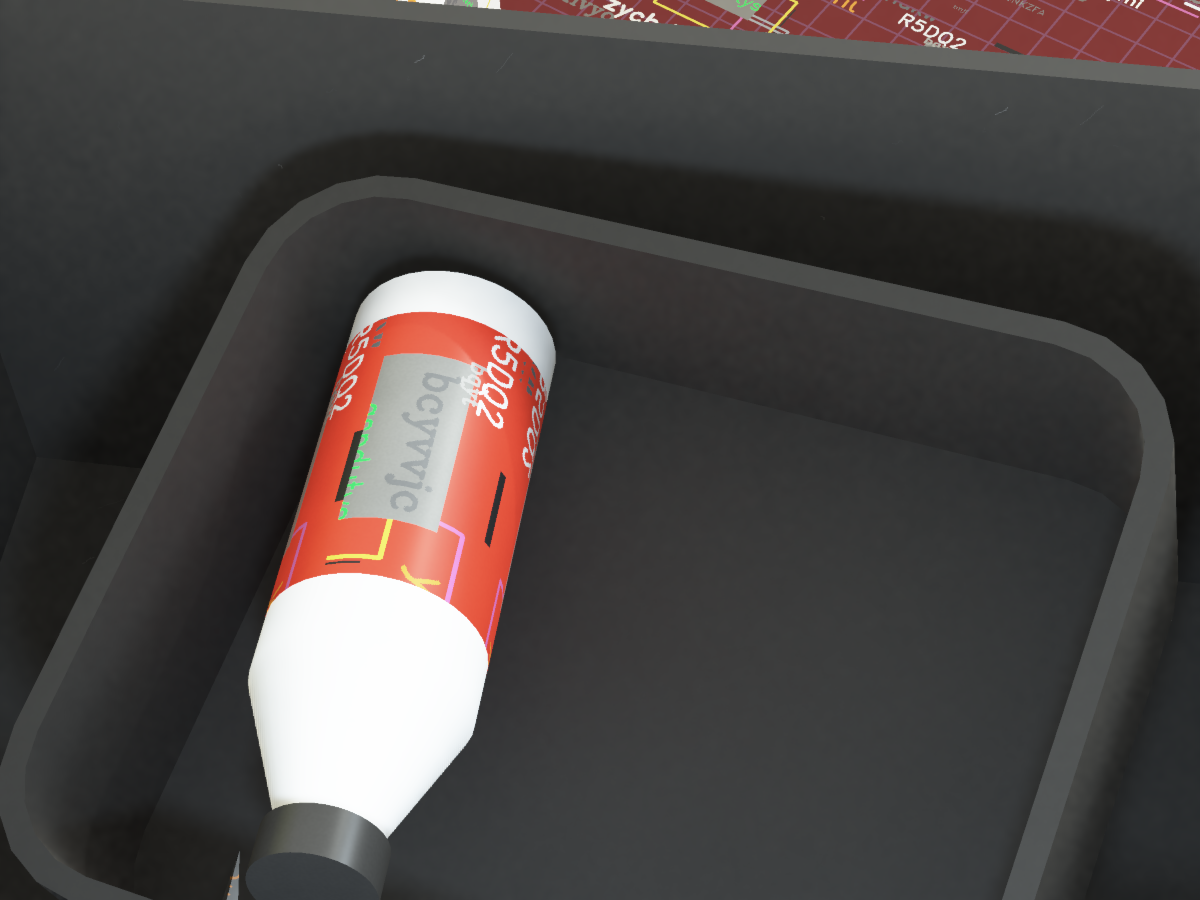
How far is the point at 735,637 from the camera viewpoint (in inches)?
25.35

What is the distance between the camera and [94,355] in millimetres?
795

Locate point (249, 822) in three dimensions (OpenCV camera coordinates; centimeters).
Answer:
(-8.9, 9.5, 64.8)

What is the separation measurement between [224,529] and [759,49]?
0.184 metres

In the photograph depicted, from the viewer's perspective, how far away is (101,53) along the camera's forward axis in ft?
2.240

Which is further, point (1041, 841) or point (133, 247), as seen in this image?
point (133, 247)

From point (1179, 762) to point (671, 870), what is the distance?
0.708ft

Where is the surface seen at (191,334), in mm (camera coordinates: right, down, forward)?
(-125, -35, 778)

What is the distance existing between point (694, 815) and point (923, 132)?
186mm

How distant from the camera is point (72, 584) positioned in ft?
2.676

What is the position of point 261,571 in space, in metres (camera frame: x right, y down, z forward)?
(-0.090, 0.032, 0.680)

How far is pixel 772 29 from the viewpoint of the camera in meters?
2.250

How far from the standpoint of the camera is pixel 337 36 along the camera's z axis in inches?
26.13

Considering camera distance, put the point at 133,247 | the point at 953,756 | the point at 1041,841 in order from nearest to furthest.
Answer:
the point at 1041,841 → the point at 953,756 → the point at 133,247

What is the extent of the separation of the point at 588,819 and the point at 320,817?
9.5 centimetres

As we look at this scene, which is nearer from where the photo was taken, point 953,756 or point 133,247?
point 953,756

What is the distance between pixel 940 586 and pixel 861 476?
38mm

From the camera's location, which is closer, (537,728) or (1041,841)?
(1041,841)

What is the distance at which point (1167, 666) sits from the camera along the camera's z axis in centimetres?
78.6

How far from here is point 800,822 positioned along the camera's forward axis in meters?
0.617

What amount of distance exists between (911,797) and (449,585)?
0.124 metres

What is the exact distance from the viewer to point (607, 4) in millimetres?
2274

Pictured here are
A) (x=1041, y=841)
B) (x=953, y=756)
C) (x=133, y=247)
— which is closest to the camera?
(x=1041, y=841)
